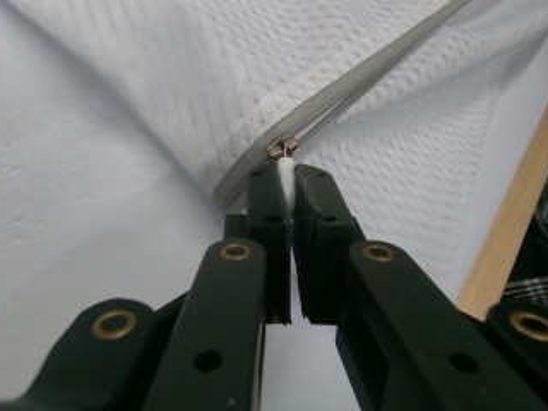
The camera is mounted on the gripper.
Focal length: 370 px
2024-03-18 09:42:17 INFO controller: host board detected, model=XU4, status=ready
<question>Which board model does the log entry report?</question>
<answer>XU4</answer>
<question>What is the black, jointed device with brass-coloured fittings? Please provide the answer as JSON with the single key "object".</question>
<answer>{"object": "gripper"}</answer>
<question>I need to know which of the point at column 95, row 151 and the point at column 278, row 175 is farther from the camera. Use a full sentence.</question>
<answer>Between the point at column 278, row 175 and the point at column 95, row 151, the one that lies farther from the camera is the point at column 95, row 151.</answer>
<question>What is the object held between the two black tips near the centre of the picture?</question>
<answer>It is the white pull tab of a zipper.</answer>
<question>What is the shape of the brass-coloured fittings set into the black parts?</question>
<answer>Round, ring-shaped</answer>
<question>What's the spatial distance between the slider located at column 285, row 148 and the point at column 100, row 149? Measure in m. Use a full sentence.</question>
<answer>Taking depth into account, the slider located at column 285, row 148 and the point at column 100, row 149 are 0.068 metres apart.</answer>
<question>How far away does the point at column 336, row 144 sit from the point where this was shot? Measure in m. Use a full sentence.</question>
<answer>The point at column 336, row 144 is at a depth of 0.166 metres.</answer>
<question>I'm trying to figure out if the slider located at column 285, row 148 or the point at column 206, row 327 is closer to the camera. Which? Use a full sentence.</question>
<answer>Depth-wise, of the slider located at column 285, row 148 and the point at column 206, row 327, the nearer is the point at column 206, row 327.</answer>
